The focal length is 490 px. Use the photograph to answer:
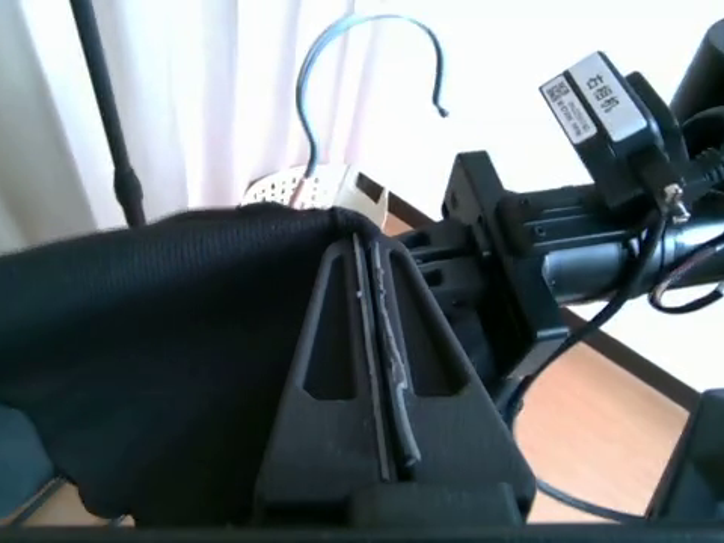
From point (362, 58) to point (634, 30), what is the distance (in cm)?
62.8

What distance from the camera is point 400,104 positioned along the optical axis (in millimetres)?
1528

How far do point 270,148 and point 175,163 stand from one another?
357 millimetres

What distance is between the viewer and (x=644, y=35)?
1.054 meters

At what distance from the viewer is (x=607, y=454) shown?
140.4 centimetres

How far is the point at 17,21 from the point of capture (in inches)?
21.93

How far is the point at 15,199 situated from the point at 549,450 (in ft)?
4.536

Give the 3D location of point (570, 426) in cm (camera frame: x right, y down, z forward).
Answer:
(59.0, 43.9, 143.7)

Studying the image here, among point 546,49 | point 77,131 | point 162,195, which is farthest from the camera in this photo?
point 546,49

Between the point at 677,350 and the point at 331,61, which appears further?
the point at 677,350

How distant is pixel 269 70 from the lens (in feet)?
3.443

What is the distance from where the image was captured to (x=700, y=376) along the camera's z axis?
1455 millimetres

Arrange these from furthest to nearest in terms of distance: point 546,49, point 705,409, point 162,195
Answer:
point 546,49
point 162,195
point 705,409

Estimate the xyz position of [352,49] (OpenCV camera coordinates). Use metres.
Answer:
(-0.027, -0.569, 1.256)

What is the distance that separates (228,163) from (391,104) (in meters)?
0.639

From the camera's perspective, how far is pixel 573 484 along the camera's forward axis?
133.2 centimetres

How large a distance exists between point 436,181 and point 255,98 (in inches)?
28.81

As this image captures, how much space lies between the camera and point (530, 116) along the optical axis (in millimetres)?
1300

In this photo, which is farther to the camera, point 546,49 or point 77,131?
point 546,49

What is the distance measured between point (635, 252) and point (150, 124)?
2.751ft

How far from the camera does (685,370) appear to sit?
4.830 ft

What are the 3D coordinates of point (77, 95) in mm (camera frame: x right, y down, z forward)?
(-433, -269, 719)

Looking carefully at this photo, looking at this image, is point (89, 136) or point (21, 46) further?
point (89, 136)
